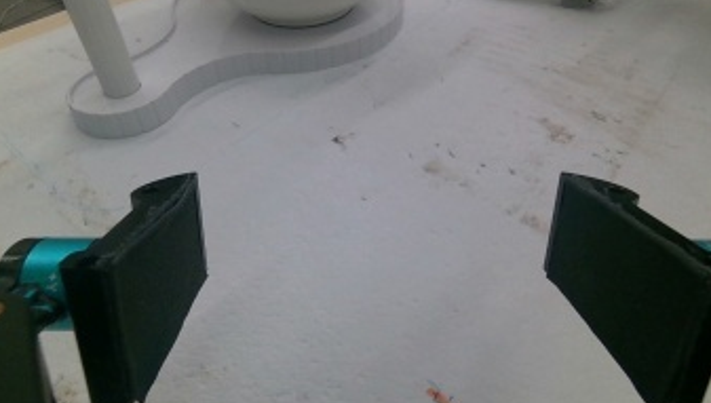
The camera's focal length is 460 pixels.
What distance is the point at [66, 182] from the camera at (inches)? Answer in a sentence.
The depth of the point at [66, 182] is 8.6 in.
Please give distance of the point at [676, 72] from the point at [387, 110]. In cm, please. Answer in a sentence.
distance from the point at [676, 72] to the point at [387, 110] is roughly 19.2 cm
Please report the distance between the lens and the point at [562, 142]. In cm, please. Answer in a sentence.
In camera coordinates, the point at [562, 142] has a depth of 24.8 cm.
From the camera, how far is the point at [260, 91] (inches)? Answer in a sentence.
The camera sees the point at [260, 91] at a depth of 10.9 in.
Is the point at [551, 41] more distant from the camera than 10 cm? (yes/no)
Yes
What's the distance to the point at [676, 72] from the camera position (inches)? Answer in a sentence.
The distance from the camera to the point at [676, 72] is 11.8 in.
